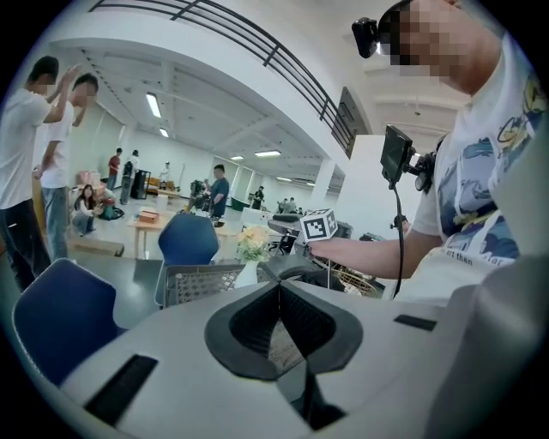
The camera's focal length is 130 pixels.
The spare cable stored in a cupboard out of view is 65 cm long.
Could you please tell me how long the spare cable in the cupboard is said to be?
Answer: 65 cm.
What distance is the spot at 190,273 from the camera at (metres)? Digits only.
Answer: 0.58
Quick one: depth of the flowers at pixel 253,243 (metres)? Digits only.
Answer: 0.50
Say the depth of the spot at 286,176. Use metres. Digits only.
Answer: 5.89
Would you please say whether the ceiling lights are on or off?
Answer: They are on.
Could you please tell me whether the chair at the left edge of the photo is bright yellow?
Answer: No, it's dark blue.
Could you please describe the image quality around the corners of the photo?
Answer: The corners are dark, with a rounded black border around the wide-angle view.
